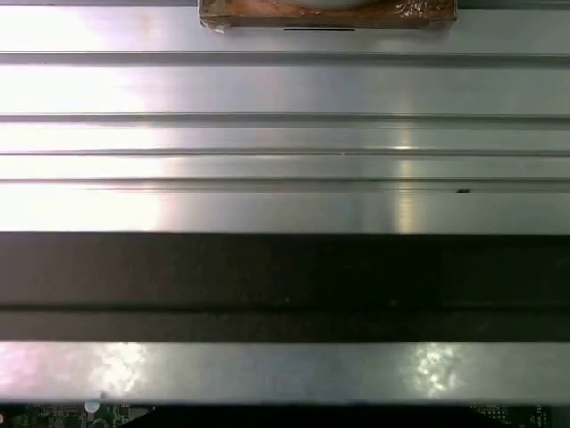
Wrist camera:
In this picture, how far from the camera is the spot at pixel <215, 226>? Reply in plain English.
Maybe 227 mm.

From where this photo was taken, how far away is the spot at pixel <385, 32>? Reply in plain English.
Approximately 223 mm.

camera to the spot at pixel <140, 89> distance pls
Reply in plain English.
Looks like 223 mm.

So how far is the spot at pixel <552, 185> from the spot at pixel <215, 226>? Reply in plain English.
Estimated: 221 mm.

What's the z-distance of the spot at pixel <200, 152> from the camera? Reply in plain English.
Roughly 226 mm.

